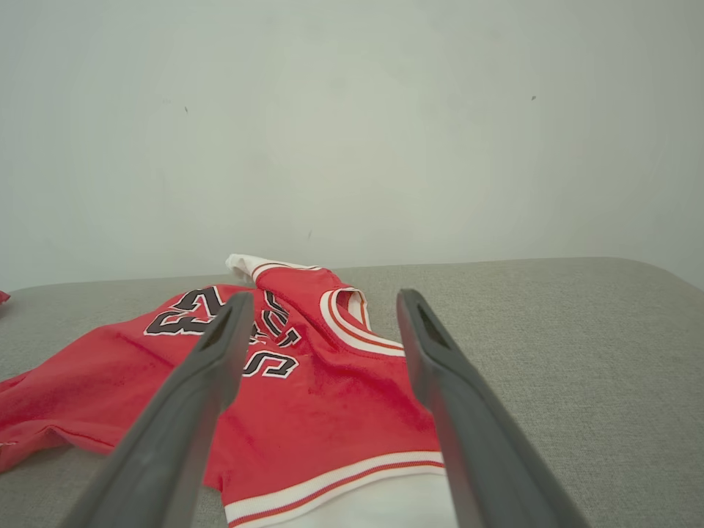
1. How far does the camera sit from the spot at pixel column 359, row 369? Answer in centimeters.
I'd say 27.5 cm.
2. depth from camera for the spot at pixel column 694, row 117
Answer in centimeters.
Roughly 55.8 cm.
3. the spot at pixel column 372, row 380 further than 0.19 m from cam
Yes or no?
yes
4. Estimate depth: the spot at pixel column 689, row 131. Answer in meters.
Somewhere near 0.567 m.
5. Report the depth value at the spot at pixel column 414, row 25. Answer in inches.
Maybe 21.2 in.
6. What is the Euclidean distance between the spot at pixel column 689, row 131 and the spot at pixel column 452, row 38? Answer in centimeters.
Approximately 40.5 cm.
